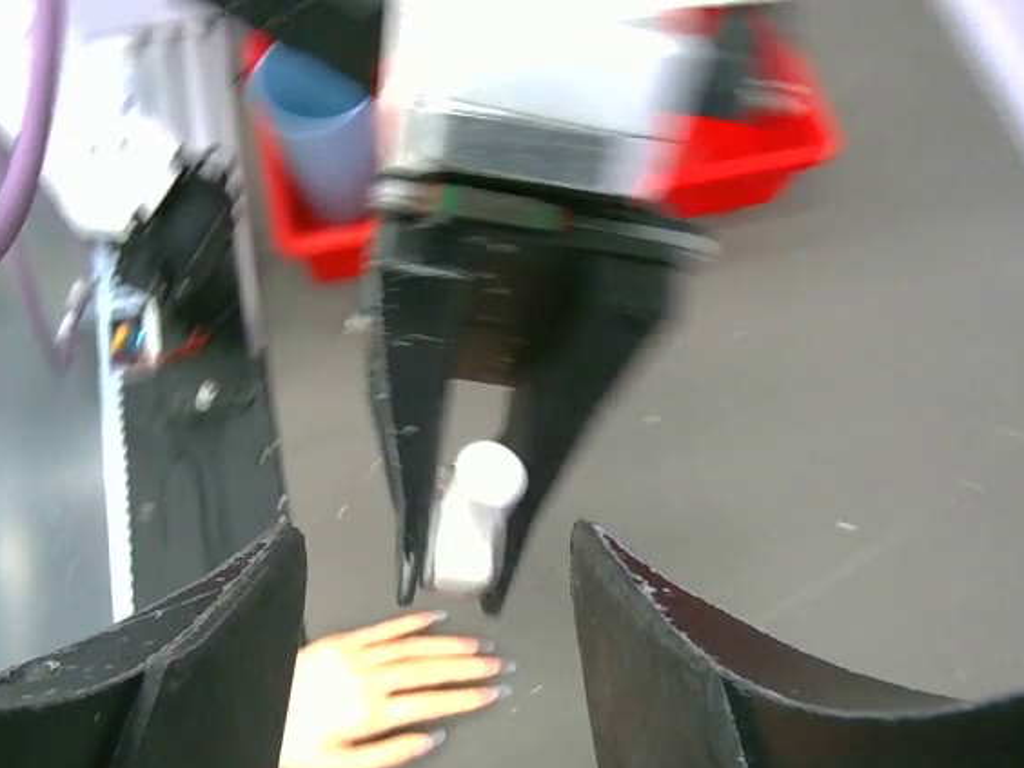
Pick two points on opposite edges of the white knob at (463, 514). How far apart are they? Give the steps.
Real size ≈ 1.9 cm
Opposite edges: (438, 506), (505, 529)
Size in pixels = √((505 − 438)² + (529 − 506)²) = 71 px
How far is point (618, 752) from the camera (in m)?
0.104
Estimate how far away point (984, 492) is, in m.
0.528
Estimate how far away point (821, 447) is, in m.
0.539
